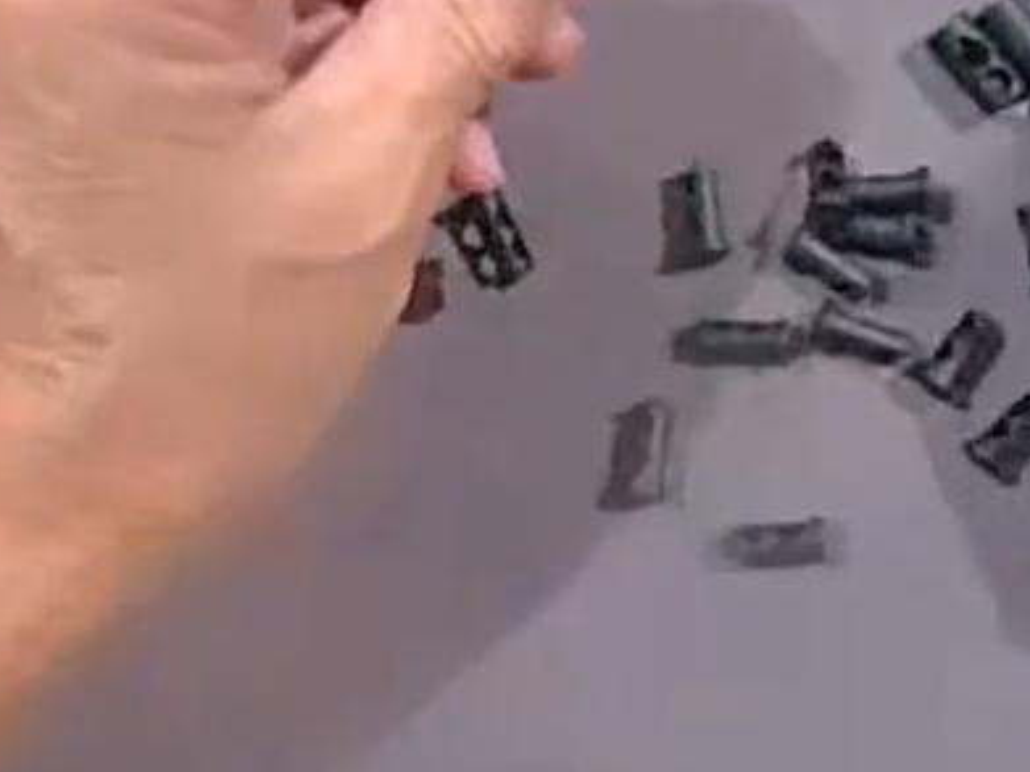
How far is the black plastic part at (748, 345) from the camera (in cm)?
29.8
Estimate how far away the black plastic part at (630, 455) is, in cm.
29.6
